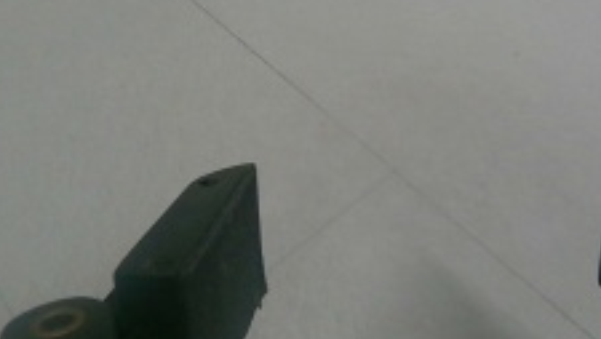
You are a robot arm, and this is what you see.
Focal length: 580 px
Question: what is distance of point column 255, row 52 to the camera
A. 18.8 cm B. 40.3 cm
Answer: A

Question: Which one's further back, point column 420, row 36 or point column 575, row 257?
A. point column 420, row 36 B. point column 575, row 257
Answer: A

Question: How far from the camera would you say point column 479, row 148 is?
A. 10.8 cm B. 15.9 cm C. 7.3 cm
Answer: B

Question: What's the z-distance of point column 4, row 238 from the camera?
A. 15.7 cm B. 9.9 cm
Answer: A

